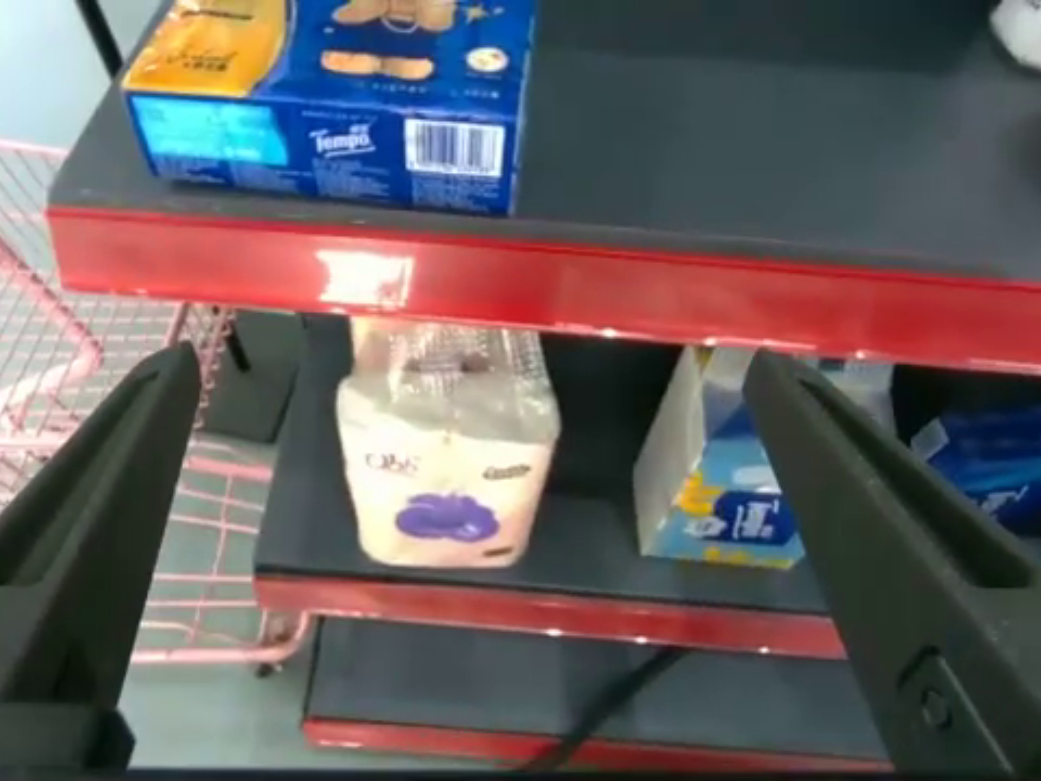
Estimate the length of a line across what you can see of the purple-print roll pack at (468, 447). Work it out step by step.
Actual size ≈ 15.6 cm
Edges: (343, 440), (551, 452)
Apparent size = √((551 - 343)² + (452 - 440)²) = 208 px
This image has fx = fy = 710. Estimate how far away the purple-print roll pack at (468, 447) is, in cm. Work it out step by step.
Depth = focal length × actual size / apparent size = 710 × 15.6 / 208 = 53.2 cm
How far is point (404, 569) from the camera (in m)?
0.648
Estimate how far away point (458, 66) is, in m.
0.274
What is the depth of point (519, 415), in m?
0.515
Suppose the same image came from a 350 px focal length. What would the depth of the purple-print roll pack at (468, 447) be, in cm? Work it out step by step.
Depth = focal length × actual size / apparent size = 350 × 15.6 / 208 = 26.2 cm
